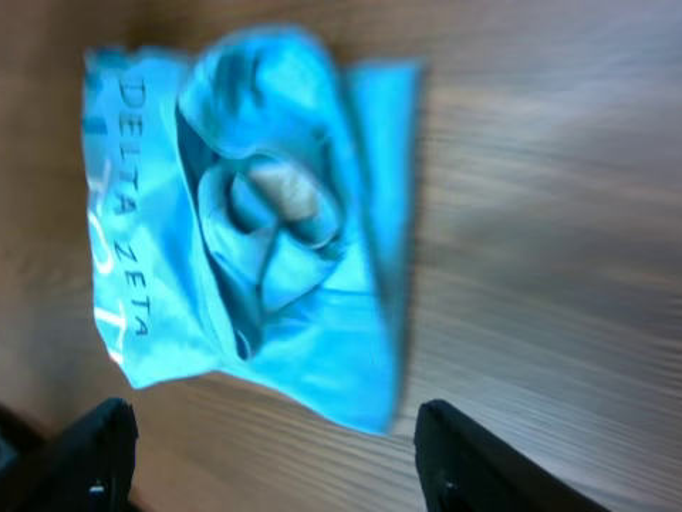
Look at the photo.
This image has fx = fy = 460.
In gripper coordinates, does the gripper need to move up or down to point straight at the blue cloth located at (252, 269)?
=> down
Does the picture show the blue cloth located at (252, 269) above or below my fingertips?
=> above
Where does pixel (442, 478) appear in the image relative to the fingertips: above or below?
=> below
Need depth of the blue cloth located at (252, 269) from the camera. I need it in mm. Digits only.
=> 215
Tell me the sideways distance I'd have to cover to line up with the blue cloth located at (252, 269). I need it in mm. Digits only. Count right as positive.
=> -11
